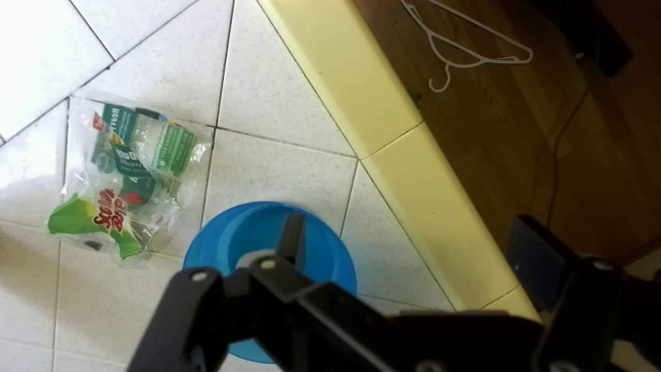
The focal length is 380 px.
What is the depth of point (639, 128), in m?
1.137
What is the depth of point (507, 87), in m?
1.119
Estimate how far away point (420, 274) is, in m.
0.304
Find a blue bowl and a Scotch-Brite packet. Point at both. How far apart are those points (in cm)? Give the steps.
Blue bowl: pixel (241, 231), depth ≈ 29.6 cm
Scotch-Brite packet: pixel (136, 150), depth ≈ 27.5 cm
Offset in the image plane ≈ 9.4 cm
Depth offset = 29.6 − 27.5 = 2.1 cm
Total distance = √(offset in the image plane² + depth offset²) = √(9.4² + 2.1²) = 9.6 cm
